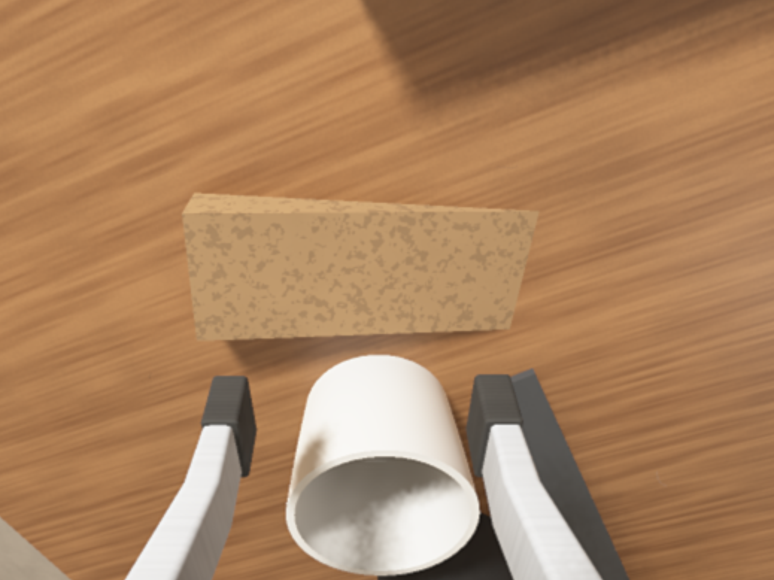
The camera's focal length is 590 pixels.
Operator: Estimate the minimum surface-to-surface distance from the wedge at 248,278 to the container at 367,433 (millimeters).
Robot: 13
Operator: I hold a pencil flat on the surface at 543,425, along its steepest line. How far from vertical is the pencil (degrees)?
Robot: 90
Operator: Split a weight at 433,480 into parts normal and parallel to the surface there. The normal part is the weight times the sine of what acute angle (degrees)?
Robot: 4
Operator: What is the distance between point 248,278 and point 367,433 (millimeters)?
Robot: 58
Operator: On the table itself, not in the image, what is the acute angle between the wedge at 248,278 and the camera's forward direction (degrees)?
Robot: 80
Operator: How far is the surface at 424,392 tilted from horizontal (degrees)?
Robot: 86
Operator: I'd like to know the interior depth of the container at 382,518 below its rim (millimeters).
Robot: 46
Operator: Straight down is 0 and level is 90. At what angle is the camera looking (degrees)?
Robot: 30
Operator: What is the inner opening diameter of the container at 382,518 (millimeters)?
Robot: 54
